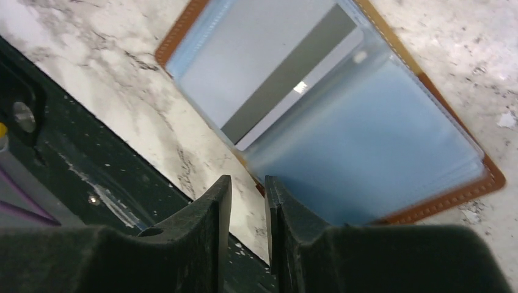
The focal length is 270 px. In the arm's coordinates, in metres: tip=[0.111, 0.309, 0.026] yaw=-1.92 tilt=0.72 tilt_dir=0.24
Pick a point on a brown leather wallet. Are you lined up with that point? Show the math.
Brown leather wallet: pixel (488, 184)
Going straight down, the gripper lands at: (257, 174)
Offset right in the image ~ 0.109 m
Offset up in the image ~ 0.012 m, ignoring height (the point only appears below the landing spot because of the viewpoint)
Image right, in the arm's axes = (cos(yaw), sin(yaw)) = (cos(-1.92), sin(-1.92)) = (-0.342, -0.940)
Image up, in the arm's axes = (-sin(yaw), cos(yaw)) = (0.940, -0.342)
Move = offset right * image right + offset up * image up = 0.109 * (-0.342, -0.940) + 0.012 * (0.940, -0.342) = (-0.026, -0.107) m
Goal = tip + move = (0.111, 0.309) + (-0.026, -0.107) = (0.085, 0.202) m
Distance to move = sqrt((-0.026)**2 + (-0.107)**2) = 0.110 m
Lined up (within 0.02 m)? 0.110 >= 0.02, so no
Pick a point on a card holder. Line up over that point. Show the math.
Card holder: pixel (297, 74)
Going straight down, the gripper lands at: (257, 174)
Offset right in the image ~ 0.025 m
Offset up in the image ~ 0.057 m
Image right, in the arm's axes = (cos(yaw), sin(yaw)) = (cos(-1.92), sin(-1.92)) = (-0.342, -0.940)
Image up, in the arm's axes = (-sin(yaw), cos(yaw)) = (0.940, -0.342)
Move = offset right * image right + offset up * image up = 0.025 * (-0.342, -0.940) + 0.057 * (0.940, -0.342) = (0.045, -0.043) m
Goal = tip + move = (0.111, 0.309) + (0.045, -0.043) = (0.156, 0.266) m
Distance to move = sqrt(0.045**2 + (-0.043)**2) = 0.062 m
Lined up before the move (within 0.02 m)? 0.062 >= 0.02, so no
